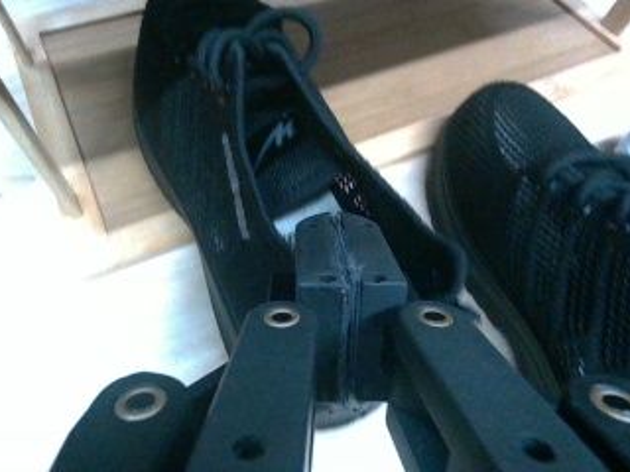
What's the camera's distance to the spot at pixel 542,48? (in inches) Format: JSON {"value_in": 14.4}
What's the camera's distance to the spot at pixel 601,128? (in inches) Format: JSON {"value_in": 13.0}
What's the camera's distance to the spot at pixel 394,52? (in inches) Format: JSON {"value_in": 13.5}
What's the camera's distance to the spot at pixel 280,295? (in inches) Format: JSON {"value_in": 3.7}
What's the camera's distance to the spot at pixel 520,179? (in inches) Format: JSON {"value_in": 8.5}
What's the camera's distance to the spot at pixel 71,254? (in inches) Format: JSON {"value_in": 8.8}
